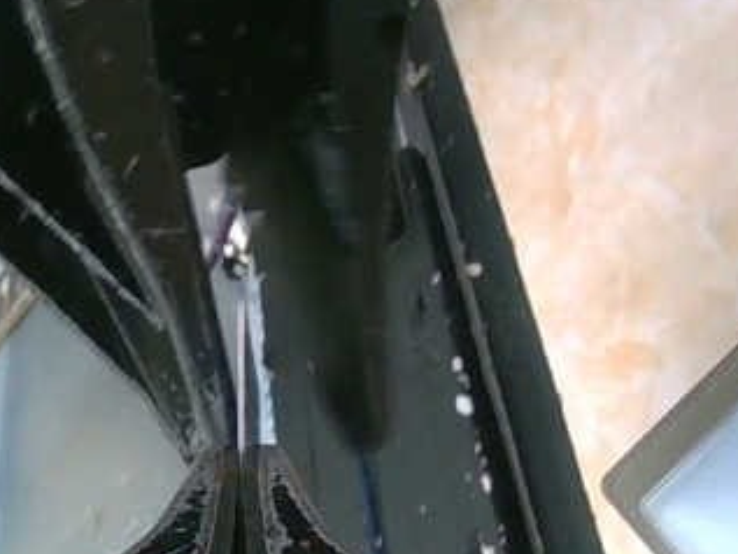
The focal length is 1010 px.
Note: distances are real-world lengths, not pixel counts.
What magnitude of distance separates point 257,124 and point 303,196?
0.051ft

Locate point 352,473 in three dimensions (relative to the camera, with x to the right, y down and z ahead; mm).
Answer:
(-8, 83, 422)

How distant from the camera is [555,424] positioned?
1.172ft

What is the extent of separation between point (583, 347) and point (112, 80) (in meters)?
0.235

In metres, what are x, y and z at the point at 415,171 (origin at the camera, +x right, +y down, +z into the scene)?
(0.020, -0.048, 0.473)

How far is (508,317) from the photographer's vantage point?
0.395 m

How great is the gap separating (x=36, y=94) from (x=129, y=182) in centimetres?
3.9

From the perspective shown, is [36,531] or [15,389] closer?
[36,531]

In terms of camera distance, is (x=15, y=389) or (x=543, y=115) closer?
(x=543, y=115)

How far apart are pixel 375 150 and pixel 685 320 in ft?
0.584

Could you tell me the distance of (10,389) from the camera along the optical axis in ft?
2.692

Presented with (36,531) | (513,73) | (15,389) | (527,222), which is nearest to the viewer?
(527,222)

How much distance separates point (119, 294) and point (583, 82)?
257 millimetres

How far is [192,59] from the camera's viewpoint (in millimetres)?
169

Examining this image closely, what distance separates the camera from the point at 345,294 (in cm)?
18.2

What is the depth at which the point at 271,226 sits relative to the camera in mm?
186

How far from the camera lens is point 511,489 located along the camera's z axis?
0.361 m

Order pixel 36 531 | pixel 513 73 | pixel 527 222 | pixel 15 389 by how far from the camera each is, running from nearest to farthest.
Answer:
pixel 527 222, pixel 513 73, pixel 36 531, pixel 15 389

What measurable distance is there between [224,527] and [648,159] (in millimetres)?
288

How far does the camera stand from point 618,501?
0.945 ft

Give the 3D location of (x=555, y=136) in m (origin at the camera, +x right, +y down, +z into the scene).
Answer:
(0.072, -0.055, 0.406)

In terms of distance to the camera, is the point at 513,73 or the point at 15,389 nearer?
the point at 513,73

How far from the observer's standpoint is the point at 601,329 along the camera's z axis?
35.3cm
